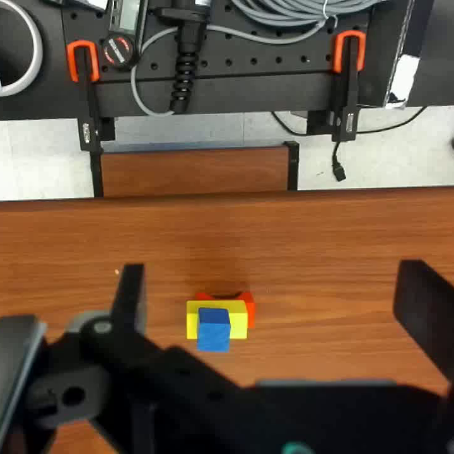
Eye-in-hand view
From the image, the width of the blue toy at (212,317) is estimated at 3.1 cm.
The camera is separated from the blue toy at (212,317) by 44.9 cm.
